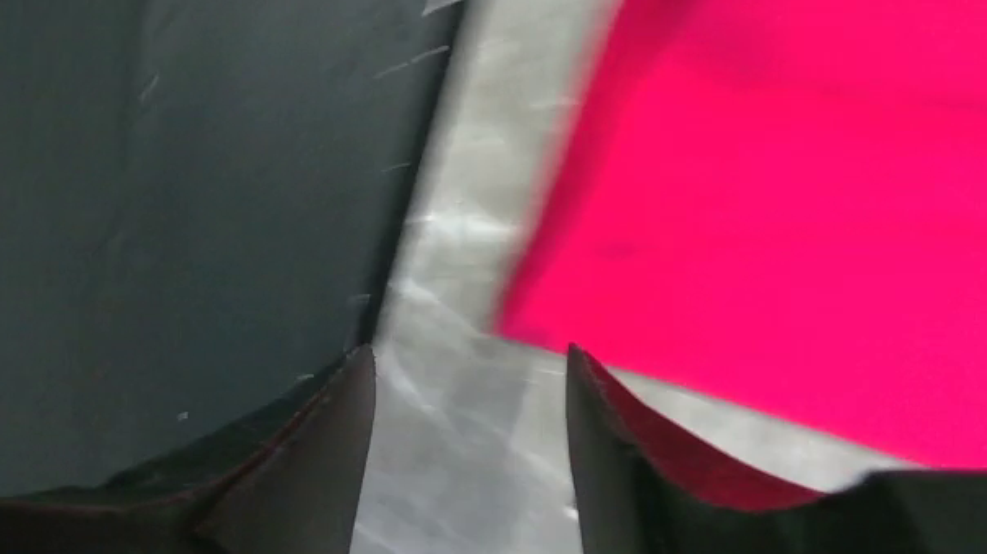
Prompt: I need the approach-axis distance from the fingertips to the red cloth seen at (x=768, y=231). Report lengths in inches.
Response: Around 1.4 in forward.

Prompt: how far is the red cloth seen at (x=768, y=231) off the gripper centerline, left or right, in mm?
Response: Something like 77 mm right.

